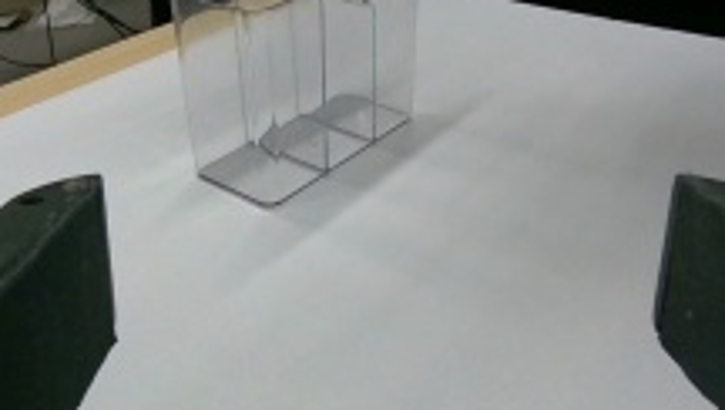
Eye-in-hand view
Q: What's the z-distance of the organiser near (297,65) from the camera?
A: About 34 cm from the camera.
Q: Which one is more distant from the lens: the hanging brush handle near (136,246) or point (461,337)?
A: I can't find the hanging brush handle in this picture.
